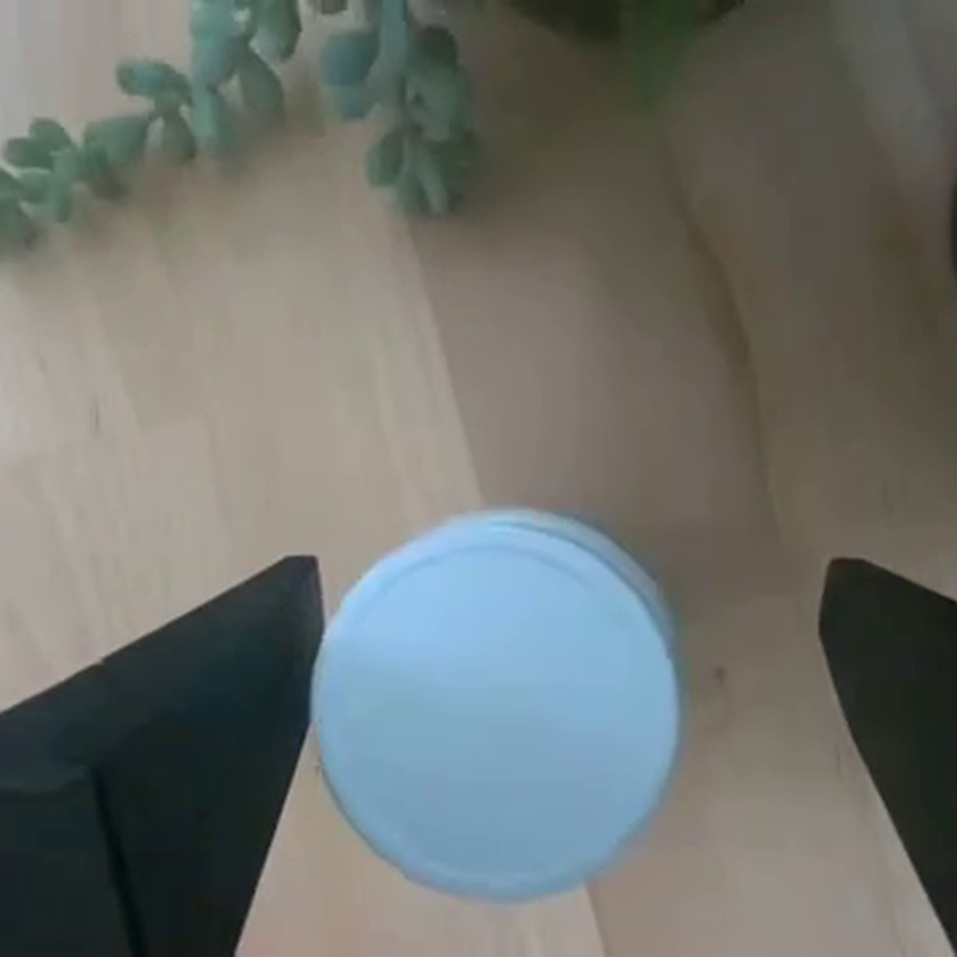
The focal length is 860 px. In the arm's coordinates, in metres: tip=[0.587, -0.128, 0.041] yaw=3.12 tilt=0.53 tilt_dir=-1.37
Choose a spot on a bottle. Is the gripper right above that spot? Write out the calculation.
Bottle: pixel (495, 697)
Where the gripper would land: (571, 625)
Offset right in the image ≈ -0.005 m
Offset up in the image ≈ -0.005 m
Image right, in the arm's axes = (cos(yaw), sin(yaw)) = (cos(3.12), sin(3.12)) = (-1.000, 0.022)
Image up, in the arm's axes = (-sin(yaw), cos(yaw)) = (-0.022, -1.000)
Move = offset right * image right + offset up * image up = -0.005 * (-1.000, 0.022) + (-0.005) * (-0.022, -1.000) = (0.005, 0.005) m
New position = tip + move = (0.587, -0.128) + (0.005, 0.005) = (0.592, -0.123) m
Length of the move = sqrt(0.005^2 + 0.005^2) = 0.007 m
Lined up (within 0.02 m)? 0.007 < 0.02, so yes
